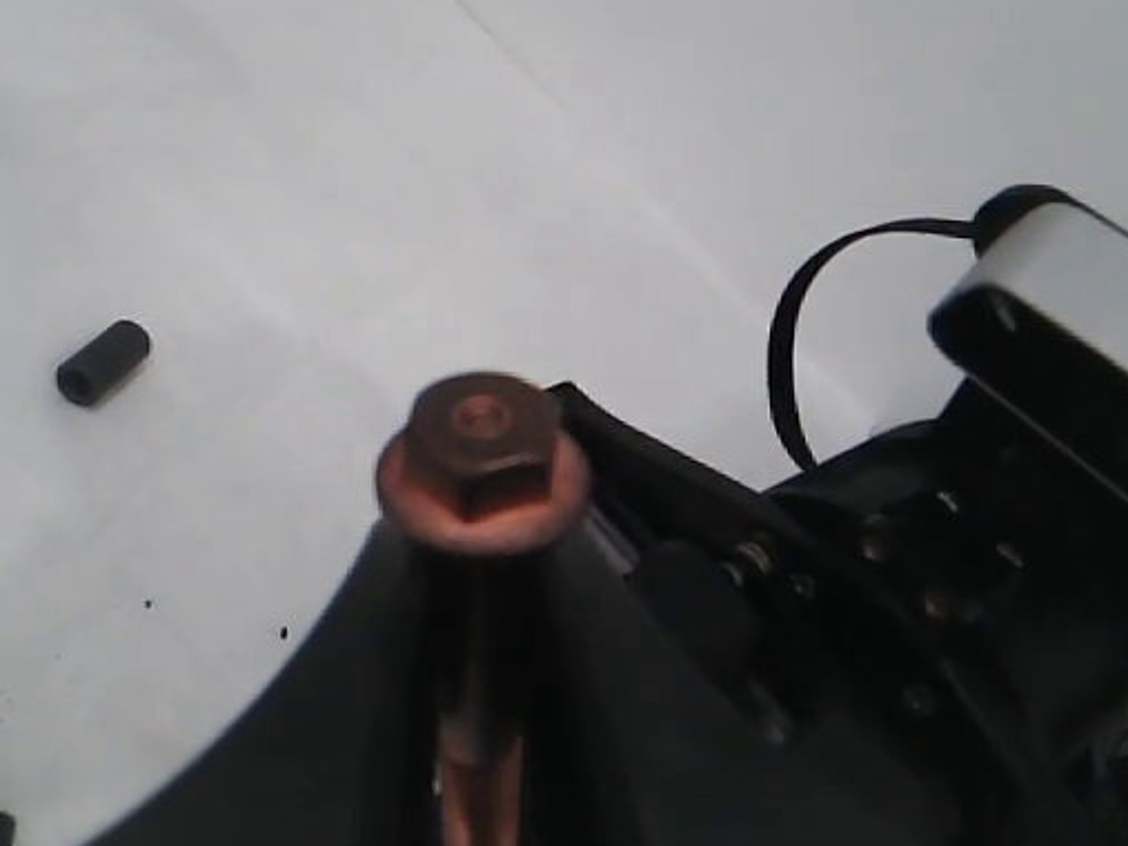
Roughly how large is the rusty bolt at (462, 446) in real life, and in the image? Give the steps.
True size ≈ 1.3 cm
Endpoints: (403, 446), (557, 446)
Size in the image = 557 − 403 = 154 px
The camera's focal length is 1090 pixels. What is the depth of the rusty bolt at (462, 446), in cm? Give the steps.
Depth = focal length × true size ÷ size in the image = 1090 × 1.3 ÷ 154 = 9.2 cm
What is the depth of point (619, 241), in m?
0.720
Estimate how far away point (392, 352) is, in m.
0.512
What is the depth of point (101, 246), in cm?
44.4
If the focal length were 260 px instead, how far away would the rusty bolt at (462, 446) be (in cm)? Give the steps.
Depth = focal length × true size ÷ size in the image = 260 × 1.3 ÷ 154 = 2.2 cm
